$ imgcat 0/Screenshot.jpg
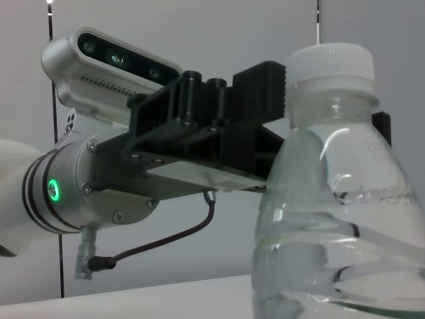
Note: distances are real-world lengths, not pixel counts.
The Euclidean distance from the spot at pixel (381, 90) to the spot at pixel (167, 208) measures 13.6 in.
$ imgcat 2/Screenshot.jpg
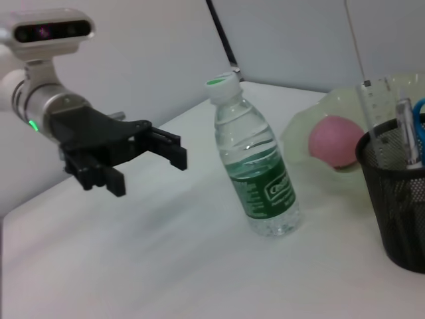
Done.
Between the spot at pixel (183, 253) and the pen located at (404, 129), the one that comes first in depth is the pen located at (404, 129).
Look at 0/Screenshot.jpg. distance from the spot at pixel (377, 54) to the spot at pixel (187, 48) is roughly 10.5 in
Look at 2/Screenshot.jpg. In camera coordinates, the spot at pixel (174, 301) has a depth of 16.1 in.
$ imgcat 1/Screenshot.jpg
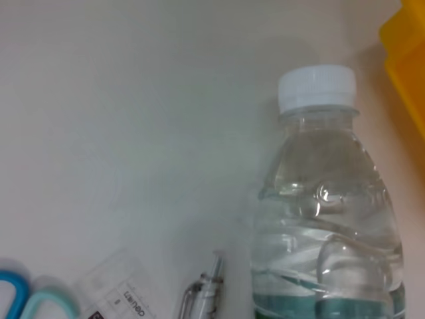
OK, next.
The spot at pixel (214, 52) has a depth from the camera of 7.9 in.
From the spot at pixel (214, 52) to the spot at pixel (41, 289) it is 5.4 in.
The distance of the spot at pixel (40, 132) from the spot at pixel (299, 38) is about 5.3 in.
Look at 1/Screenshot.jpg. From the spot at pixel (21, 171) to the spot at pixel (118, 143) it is 1.8 in.
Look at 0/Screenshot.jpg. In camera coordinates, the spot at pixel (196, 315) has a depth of 25.8 in.
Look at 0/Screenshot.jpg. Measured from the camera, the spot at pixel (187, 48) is 29.8 in away.
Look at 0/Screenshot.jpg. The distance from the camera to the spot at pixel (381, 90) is 26.8 in.
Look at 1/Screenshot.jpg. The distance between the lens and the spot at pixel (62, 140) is 7.4 in.
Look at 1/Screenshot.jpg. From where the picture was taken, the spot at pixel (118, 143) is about 7.5 in away.
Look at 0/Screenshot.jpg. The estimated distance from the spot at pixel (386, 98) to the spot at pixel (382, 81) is 0.9 in.
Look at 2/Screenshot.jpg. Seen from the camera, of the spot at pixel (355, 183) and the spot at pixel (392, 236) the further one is the spot at pixel (355, 183).
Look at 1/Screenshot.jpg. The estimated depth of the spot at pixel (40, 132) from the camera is 7.4 in.
